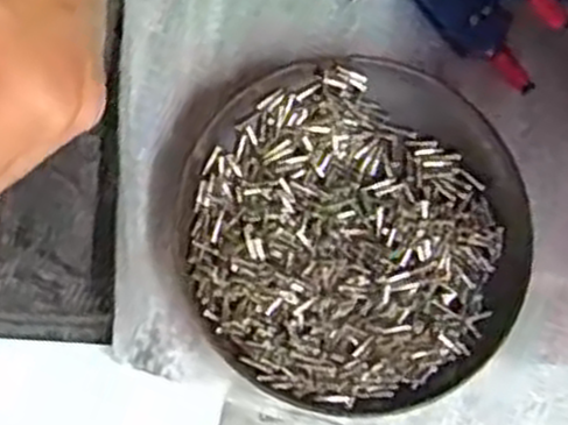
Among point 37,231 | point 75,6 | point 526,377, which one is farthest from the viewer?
point 526,377

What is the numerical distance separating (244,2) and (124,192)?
0.285ft

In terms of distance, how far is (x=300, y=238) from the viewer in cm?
30.2

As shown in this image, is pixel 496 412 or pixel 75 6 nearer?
pixel 75 6

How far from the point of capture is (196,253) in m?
0.296

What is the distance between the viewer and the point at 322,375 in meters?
0.294

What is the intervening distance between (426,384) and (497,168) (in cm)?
7.8

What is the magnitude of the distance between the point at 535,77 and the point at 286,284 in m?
0.123

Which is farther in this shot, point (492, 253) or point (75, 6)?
point (492, 253)

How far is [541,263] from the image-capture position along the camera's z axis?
12.96 inches

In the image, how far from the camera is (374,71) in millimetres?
314

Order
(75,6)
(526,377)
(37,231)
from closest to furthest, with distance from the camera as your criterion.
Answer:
(75,6) → (37,231) → (526,377)

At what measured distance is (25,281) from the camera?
0.285 m

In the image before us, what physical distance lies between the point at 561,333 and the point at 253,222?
4.68 inches

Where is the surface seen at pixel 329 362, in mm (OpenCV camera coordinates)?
(15, 49, 296)

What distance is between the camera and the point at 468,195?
1.038 ft

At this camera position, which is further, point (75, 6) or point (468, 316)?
point (468, 316)

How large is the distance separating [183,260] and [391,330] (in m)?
0.072

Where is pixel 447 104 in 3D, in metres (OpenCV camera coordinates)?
(0.056, -0.037, 0.315)

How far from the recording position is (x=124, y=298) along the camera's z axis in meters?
0.290

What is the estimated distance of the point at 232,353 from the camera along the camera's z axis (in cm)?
29.1

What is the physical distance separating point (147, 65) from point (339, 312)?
0.353 feet

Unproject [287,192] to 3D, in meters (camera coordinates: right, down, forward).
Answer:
(0.001, -0.007, 0.307)
